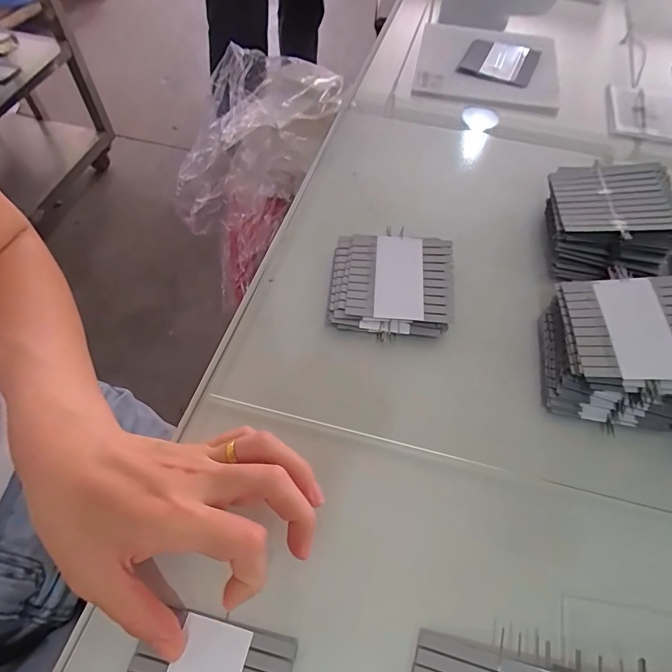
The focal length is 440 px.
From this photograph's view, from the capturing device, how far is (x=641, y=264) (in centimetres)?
34.4

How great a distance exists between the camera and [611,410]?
284 mm

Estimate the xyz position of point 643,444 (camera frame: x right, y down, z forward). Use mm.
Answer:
(197, 70, 278)

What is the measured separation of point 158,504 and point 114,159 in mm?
1967

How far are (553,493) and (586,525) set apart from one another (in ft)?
0.079

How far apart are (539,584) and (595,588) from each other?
3.1 centimetres

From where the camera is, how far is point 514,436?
282 millimetres

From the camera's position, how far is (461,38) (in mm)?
550

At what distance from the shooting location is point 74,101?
4.994 feet

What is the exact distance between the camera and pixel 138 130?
1.839 m

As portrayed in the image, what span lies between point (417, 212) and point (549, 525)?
0.442 m

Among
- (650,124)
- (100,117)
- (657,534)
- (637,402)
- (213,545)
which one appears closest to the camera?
(213,545)

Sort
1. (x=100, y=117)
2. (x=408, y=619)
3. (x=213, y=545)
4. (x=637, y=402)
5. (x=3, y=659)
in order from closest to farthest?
(x=213, y=545)
(x=408, y=619)
(x=637, y=402)
(x=3, y=659)
(x=100, y=117)

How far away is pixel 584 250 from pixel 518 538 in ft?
0.738

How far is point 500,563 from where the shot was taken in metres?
0.243

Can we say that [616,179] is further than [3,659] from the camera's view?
Yes

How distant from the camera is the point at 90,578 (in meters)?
0.203

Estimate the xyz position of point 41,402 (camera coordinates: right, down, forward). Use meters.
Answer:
(-0.158, 0.036, 0.237)

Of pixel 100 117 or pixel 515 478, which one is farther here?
pixel 100 117

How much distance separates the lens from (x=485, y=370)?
1.016 ft

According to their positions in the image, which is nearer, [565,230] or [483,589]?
[483,589]

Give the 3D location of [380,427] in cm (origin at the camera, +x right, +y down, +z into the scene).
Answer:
(2.9, 5.9, 28.0)

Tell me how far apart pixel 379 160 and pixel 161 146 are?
4.960ft
